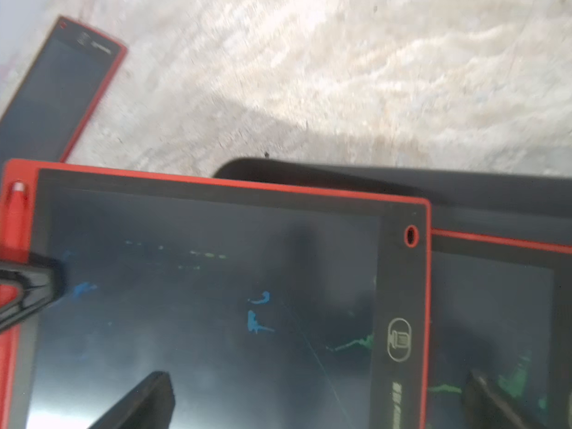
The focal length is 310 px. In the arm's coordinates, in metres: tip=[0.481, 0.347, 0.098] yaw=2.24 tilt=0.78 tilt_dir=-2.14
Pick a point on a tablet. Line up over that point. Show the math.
Tablet: at (258, 290)
Spot straight below the gripper: (362, 355)
Gap right in the image ~ -0.049 m
Gap up in the image ~ 0.030 m
Image right, in the arm's axes = (cos(yaw), sin(yaw)) = (cos(2.24), sin(2.24)) = (-0.620, 0.784)
Image up, in the arm's axes = (-sin(yaw), cos(yaw)) = (-0.784, -0.620)
Move = gap right * image right + gap up * image up = -0.049 * (-0.620, 0.784) + 0.030 * (-0.784, -0.620) = (0.007, -0.057) m
New position = tip + move = (0.481, 0.347) + (0.007, -0.057) = (0.488, 0.290) m
Distance to move = sqrt(0.007**2 + (-0.057)**2) = 0.057 m
Lined up before moving (within 0.02 m)? 0.057 >= 0.02, so no
